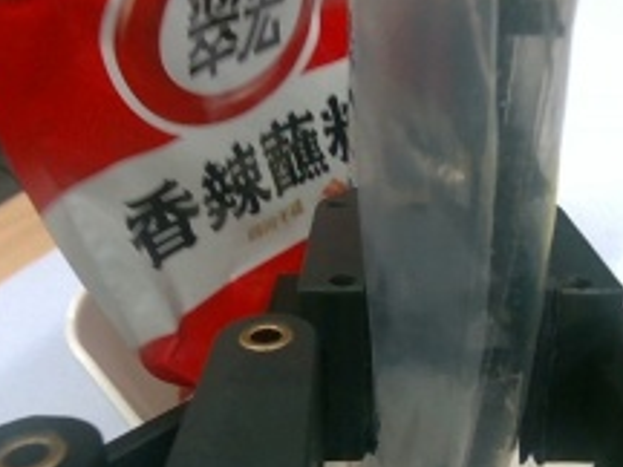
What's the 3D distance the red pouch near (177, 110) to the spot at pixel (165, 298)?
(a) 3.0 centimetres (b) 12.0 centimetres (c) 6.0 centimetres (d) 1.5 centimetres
c

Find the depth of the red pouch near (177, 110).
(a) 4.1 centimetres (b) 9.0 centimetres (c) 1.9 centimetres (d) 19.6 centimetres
d

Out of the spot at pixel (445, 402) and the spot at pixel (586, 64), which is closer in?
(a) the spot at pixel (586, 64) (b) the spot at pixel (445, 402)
b

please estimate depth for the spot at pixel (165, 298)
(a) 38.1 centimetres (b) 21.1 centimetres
b

